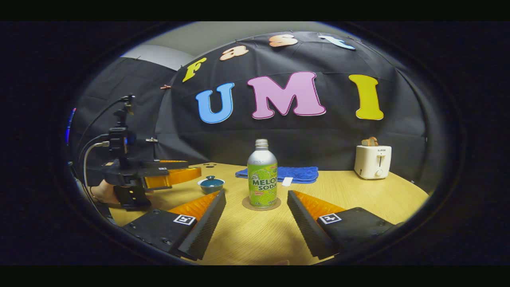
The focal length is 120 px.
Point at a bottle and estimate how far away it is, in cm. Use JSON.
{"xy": [262, 174], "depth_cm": 23.6}
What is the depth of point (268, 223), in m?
0.196
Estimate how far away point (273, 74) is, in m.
0.474
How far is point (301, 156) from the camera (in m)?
0.569
